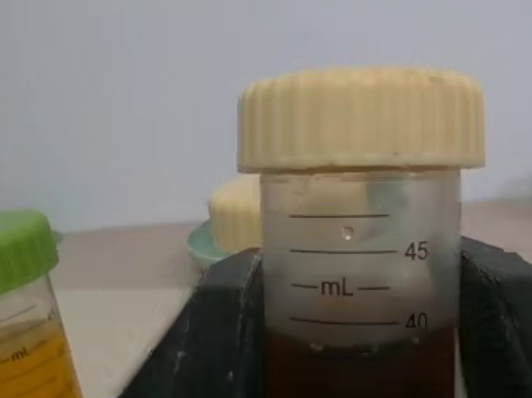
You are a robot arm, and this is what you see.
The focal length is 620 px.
The real-world length of the cream cap at <336, 118> comes to approximately 1.3 inches.
The true width of the cream cap at <336, 118> is 0.5 inches.
Seen from the camera, the cream cap at <336, 118> lies at a depth of 3.0 inches.
